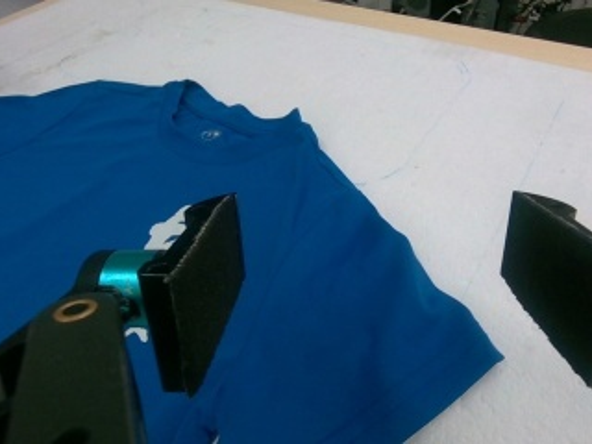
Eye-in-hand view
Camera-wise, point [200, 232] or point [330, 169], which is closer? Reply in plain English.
Point [200, 232], I think.
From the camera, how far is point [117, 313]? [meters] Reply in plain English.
About 0.070 m.
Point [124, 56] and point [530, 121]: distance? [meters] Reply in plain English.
Approximately 0.403 m.
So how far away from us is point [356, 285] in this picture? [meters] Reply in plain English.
Roughly 0.201 m.
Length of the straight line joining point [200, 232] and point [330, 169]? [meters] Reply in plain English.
My estimate is 0.181 m.
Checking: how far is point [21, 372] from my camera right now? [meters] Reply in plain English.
0.059 m from the camera.
